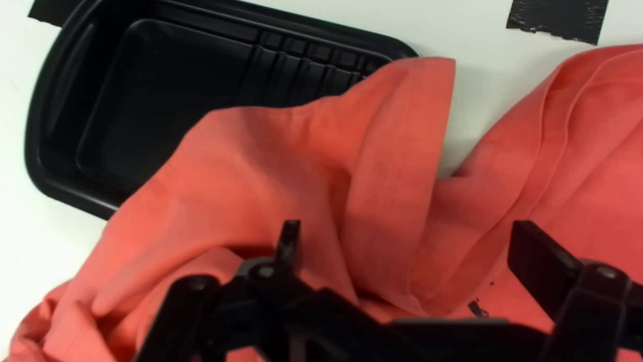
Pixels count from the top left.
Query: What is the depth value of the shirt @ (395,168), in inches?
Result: 7.0
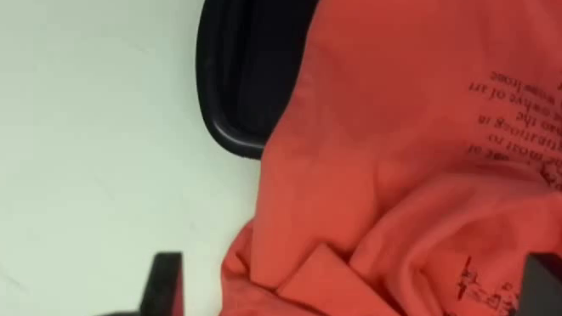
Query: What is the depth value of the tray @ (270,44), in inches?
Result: 16.3
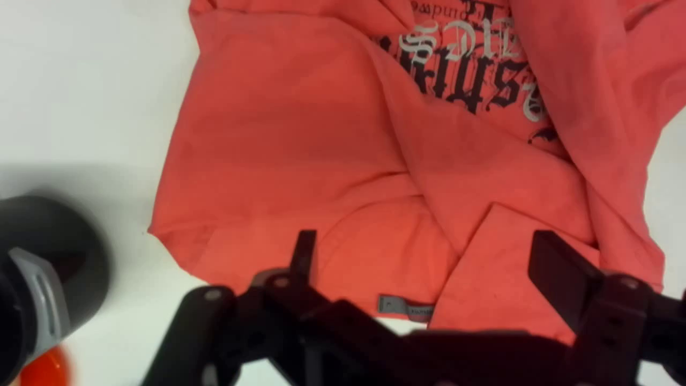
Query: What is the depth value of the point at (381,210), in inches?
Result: 11.0
